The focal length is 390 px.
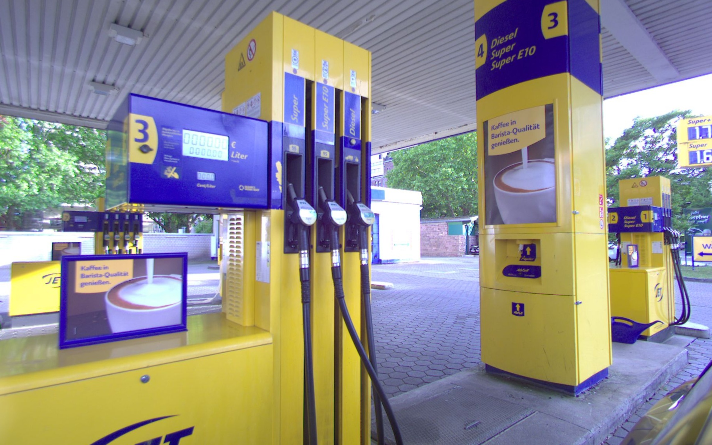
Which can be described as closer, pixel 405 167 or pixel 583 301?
pixel 583 301

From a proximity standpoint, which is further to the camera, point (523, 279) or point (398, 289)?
point (523, 279)

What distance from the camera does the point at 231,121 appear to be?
134 cm

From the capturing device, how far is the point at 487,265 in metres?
3.80

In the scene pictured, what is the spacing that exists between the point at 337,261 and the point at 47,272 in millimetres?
6253

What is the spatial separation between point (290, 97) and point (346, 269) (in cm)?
920

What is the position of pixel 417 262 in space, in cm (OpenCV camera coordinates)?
(394, 242, 2492)

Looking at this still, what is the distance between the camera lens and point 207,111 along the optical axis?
4.17 feet

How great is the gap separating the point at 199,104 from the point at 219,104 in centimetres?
8

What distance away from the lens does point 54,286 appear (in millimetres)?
6479

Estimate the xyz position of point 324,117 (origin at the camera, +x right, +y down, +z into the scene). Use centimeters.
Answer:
(-14, -44, 169)

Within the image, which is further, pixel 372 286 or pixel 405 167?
pixel 405 167

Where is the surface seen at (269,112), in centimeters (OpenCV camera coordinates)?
(-32, -39, 141)

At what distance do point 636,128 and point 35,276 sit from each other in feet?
92.1

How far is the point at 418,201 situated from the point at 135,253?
65.4 ft

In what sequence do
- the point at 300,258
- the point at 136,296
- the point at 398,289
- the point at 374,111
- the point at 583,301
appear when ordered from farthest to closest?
1. the point at 300,258
2. the point at 398,289
3. the point at 583,301
4. the point at 136,296
5. the point at 374,111

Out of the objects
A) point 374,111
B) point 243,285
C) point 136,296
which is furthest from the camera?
point 243,285

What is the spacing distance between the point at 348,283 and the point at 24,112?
9650mm

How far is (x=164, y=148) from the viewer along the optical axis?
1355 mm

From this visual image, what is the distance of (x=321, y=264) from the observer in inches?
420

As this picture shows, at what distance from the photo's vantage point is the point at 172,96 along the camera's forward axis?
3.89 feet

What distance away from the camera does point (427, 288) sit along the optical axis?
11.5 metres

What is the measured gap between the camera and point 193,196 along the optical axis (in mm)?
1413
